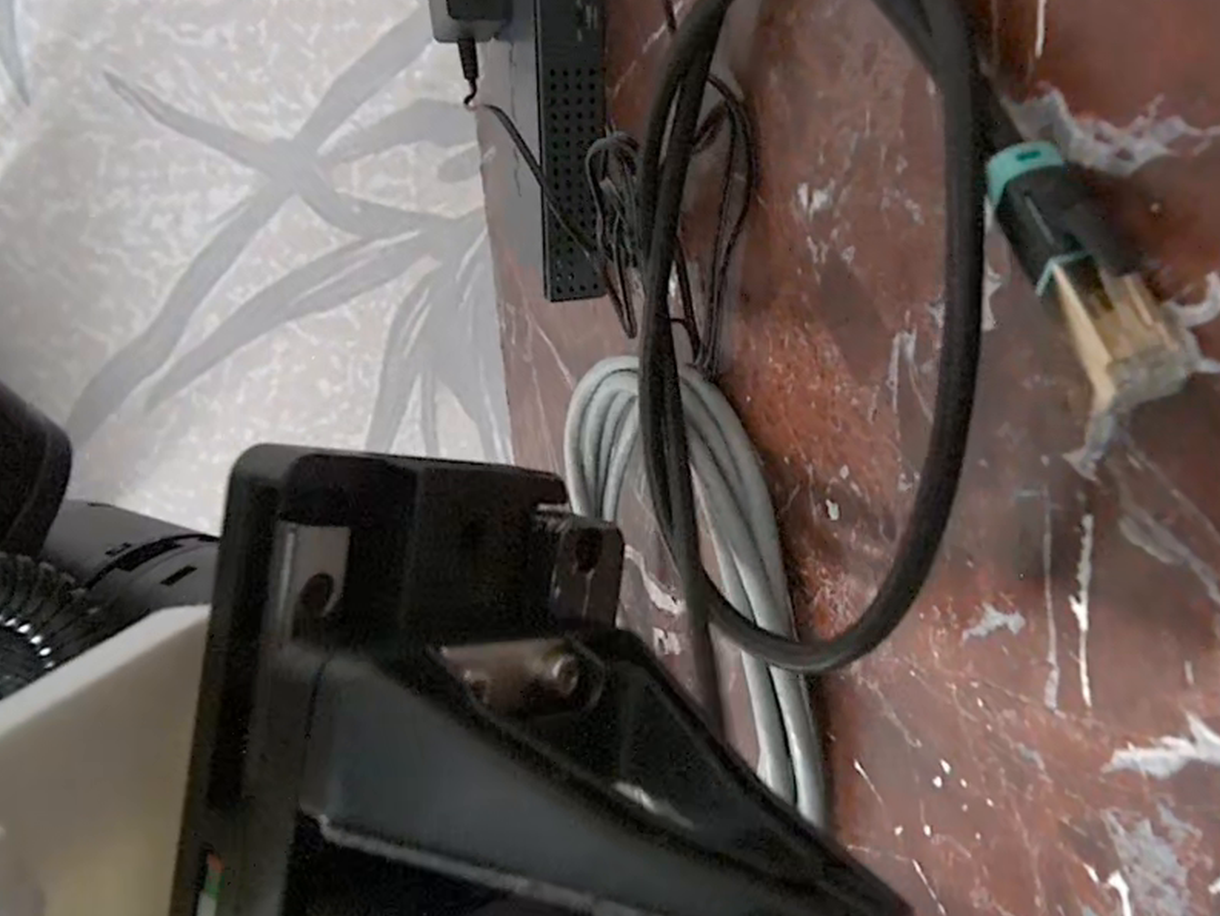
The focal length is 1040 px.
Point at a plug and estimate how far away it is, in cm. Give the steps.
Pixel: (1079, 262)
Edge pixels: (1021, 143), (1154, 398)
Span in pixels = sqrt((1154 - 1021)**2 + (398 - 143)**2) = 288 px
True span ~ 4.3 cm
Distance from the camera = focal length * true span / span in pixels = 1040 * 4.3 / 288 = 15.5 cm
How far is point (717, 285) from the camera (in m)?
0.312
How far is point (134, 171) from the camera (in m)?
0.678
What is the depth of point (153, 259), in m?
0.686
